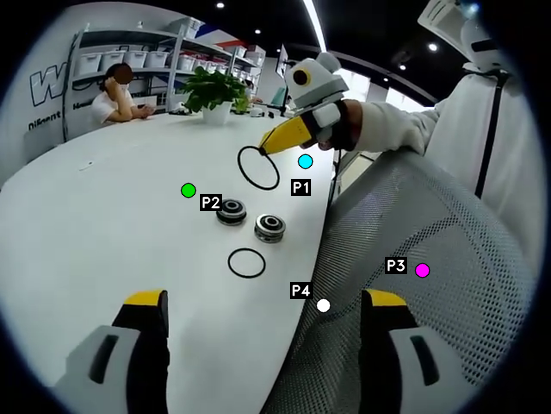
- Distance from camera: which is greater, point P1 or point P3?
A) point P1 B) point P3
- A
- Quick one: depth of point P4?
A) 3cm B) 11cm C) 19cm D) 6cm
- C
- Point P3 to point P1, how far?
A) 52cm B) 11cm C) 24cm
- A
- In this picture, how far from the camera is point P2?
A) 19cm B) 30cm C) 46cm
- B
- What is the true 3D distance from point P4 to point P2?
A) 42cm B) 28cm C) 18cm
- B
